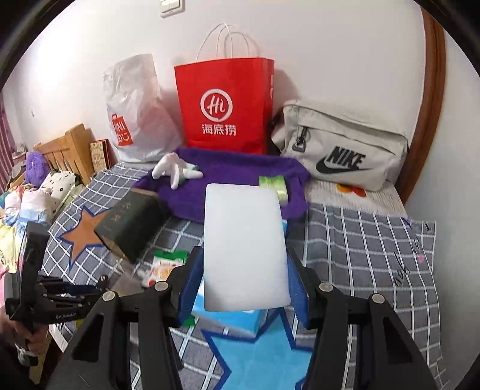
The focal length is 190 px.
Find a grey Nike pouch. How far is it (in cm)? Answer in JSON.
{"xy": [344, 145], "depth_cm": 35.5}
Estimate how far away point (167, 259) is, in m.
0.262
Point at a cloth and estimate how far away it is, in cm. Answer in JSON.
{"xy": [220, 167], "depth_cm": 45.9}
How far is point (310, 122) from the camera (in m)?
0.368
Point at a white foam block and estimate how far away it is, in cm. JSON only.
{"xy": [245, 274], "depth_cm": 9.7}
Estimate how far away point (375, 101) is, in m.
0.368
